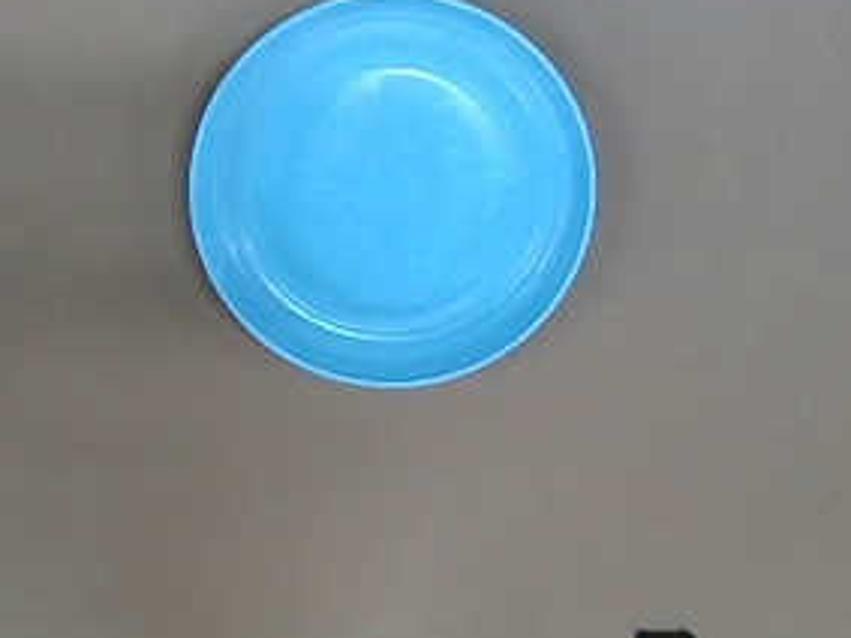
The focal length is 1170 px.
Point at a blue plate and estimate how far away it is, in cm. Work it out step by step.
Pixel: (392, 188)
Endpoints: (190, 189), (593, 189)
Size in the image = 593 − 190 = 403 px
Real size ≈ 19.6 cm
Distance = focal length × real size / size in the image = 1170 × 19.6 / 403 = 56.9 cm
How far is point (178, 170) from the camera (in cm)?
58.6
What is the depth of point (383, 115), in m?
0.576
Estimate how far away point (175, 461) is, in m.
0.627
